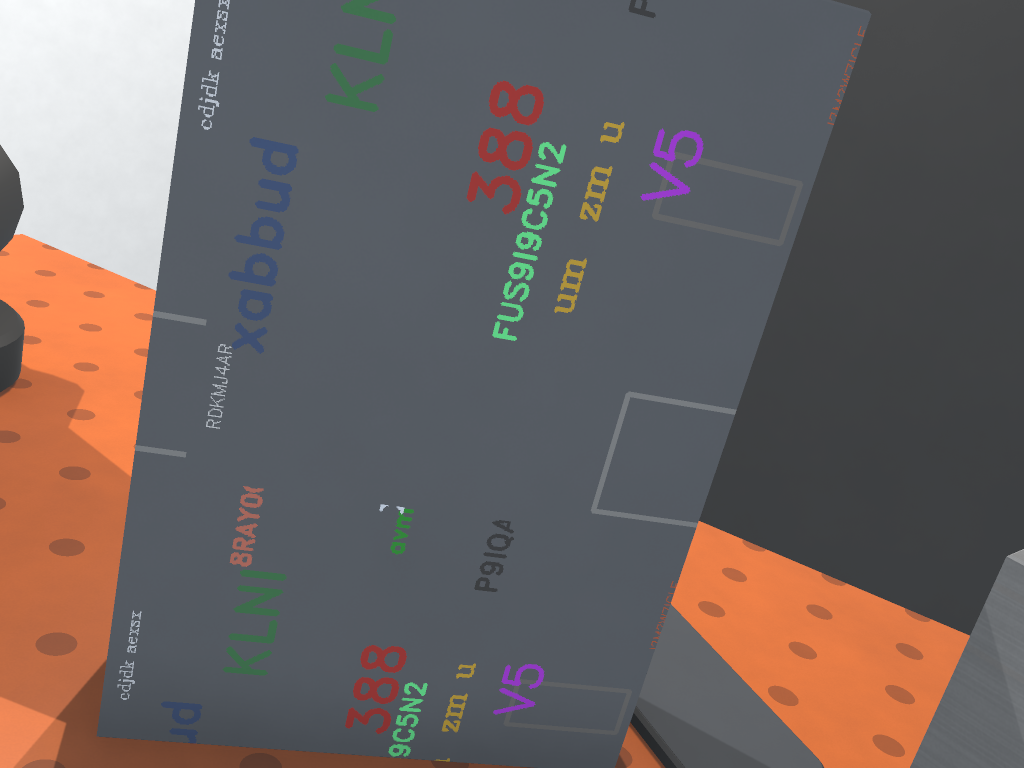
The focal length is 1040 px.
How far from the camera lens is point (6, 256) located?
0.791 meters

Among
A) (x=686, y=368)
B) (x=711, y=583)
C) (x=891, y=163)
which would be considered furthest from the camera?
(x=891, y=163)

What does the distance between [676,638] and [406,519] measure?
0.201 metres

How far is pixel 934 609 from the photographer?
30.51 inches

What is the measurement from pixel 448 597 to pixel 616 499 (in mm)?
67

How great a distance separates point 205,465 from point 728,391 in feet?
0.564

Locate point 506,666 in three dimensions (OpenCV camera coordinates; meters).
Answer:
(-0.002, 0.102, 0.377)

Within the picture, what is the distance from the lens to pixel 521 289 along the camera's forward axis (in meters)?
0.324

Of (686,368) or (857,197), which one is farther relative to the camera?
(857,197)

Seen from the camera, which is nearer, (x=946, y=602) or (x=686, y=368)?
(x=686, y=368)

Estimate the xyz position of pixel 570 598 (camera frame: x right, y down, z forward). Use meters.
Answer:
(0.021, 0.076, 0.371)

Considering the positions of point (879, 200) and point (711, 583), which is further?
point (879, 200)

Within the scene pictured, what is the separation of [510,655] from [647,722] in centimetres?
8.8

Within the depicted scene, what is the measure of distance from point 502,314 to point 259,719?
0.553ft

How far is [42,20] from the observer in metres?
2.599

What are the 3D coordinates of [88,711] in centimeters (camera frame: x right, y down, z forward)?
(-15.0, 11.6, 36.9)

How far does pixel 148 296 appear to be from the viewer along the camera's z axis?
784mm

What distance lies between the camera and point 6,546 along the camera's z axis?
448 millimetres

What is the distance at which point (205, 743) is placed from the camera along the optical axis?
36.6cm

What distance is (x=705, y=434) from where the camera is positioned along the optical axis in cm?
35.5

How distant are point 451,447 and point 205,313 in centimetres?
8.8

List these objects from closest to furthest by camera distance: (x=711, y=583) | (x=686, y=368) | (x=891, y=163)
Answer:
(x=686, y=368), (x=711, y=583), (x=891, y=163)

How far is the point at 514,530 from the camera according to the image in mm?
356
